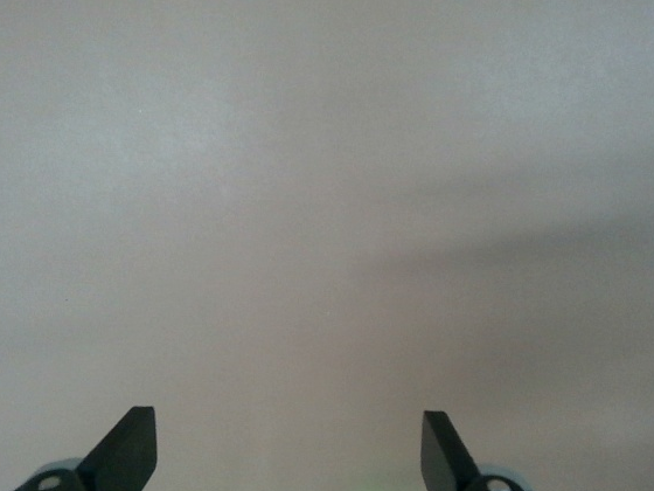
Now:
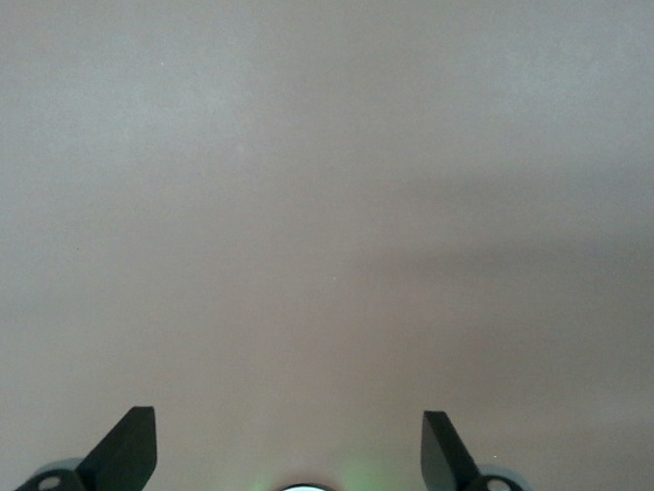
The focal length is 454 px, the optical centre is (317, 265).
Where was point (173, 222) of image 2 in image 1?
[162, 267]
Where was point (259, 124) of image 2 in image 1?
[241, 164]
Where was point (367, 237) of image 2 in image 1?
[359, 269]
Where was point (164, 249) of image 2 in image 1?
[154, 295]
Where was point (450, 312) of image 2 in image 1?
[449, 338]
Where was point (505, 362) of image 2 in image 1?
[510, 385]
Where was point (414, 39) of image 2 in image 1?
[390, 68]
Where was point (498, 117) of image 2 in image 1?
[481, 139]
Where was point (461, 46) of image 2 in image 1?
[439, 71]
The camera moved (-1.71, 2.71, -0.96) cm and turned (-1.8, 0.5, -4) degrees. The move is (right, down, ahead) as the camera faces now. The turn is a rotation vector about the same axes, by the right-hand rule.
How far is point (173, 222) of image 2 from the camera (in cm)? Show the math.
Same point in image 1: (162, 267)
Lens distortion: small
With the camera's turn undone = (162, 267) rotated by (1.8, -0.5, 4) degrees = (158, 242)
Parallax in y = 242 - 222 = 20 px
Pixels from centre = 242 - 265 = -23 px
Depth = (focal length × move down - pixels from centre × move ahead) / parallax = (454 × 2.71 - (-23) × (-0.96)) / 20 = (1230.34 - 22.08) / 20 = 1208.26 / 20 = 60.4 cm
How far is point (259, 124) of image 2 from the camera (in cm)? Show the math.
Same point in image 1: (241, 164)
Lens distortion: small
With the camera's turn undone = (241, 164) rotated by (1.8, -0.5, 4) degrees = (244, 144)
Parallax in y = 144 - 124 = 20 px
Pixels from centre = 144 - 265 = -121 px
Depth = (focal length × move down - pixels from centre × move ahead) / parallax = (454 × 2.71 - (-121) × (-0.96)) / 20 = (1230.34 - 116.16) / 20 = 1114.18 / 20 = 55.7 cm
